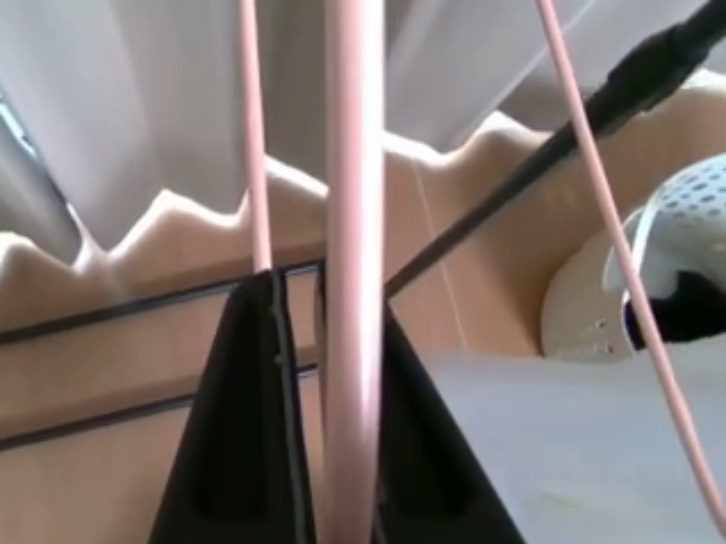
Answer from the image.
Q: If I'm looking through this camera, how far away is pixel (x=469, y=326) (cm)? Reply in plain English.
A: The estimated depth of pixel (x=469, y=326) from the camera is 127 cm.
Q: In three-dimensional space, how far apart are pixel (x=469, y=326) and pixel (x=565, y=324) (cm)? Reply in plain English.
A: Pixel (x=469, y=326) and pixel (x=565, y=324) are 16 cm apart.
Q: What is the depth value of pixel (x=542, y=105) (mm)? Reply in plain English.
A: Pixel (x=542, y=105) lies at roughly 1260 mm from the camera.
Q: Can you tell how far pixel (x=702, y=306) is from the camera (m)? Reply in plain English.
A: In camera coordinates, pixel (x=702, y=306) has a depth of 1.30 m.
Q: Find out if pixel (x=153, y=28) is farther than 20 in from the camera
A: Yes
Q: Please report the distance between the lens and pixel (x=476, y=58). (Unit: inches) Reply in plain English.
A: Pixel (x=476, y=58) is at a depth of 40 in.
